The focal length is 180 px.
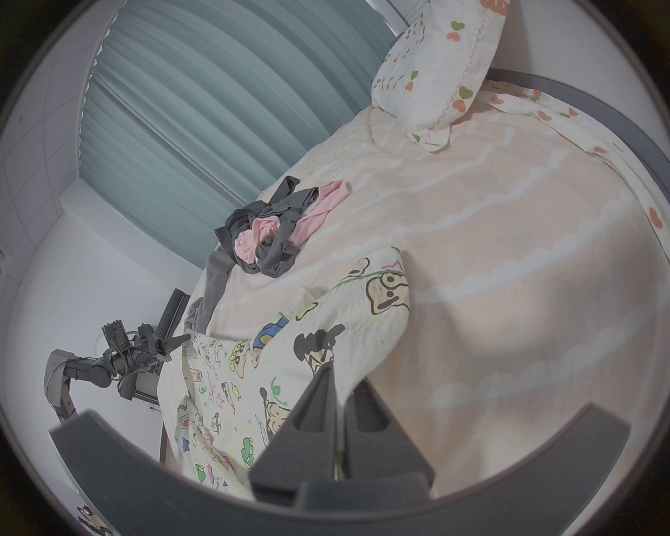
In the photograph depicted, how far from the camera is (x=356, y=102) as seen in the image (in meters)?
0.90

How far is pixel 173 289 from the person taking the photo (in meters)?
1.98

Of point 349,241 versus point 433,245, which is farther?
point 349,241

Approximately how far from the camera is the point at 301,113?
938mm

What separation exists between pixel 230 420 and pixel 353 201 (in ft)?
1.26

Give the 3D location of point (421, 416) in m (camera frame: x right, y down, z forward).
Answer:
(0.056, 0.096, 0.090)

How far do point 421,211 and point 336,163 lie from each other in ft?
1.18

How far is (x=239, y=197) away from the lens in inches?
57.13

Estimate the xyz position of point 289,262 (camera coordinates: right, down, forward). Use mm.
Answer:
(-79, -10, 308)

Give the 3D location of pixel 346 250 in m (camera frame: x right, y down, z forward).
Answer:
(0.015, -0.023, 0.227)

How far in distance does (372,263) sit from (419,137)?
0.28 metres

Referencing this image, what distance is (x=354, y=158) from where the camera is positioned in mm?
385

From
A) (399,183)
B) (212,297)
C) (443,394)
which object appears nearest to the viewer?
(443,394)

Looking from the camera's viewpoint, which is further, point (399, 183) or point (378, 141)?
point (378, 141)

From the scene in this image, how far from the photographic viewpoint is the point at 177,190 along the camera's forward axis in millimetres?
1333

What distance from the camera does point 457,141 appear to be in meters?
0.20

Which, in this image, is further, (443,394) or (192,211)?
(192,211)

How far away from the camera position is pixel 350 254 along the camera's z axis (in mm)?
218

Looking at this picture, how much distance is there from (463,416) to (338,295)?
0.12 m

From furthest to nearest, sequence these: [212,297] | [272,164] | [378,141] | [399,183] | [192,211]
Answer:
1. [192,211]
2. [272,164]
3. [212,297]
4. [378,141]
5. [399,183]

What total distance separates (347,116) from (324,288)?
125.1 centimetres

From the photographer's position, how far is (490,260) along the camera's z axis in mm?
112

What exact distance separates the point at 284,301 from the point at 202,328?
0.40 meters
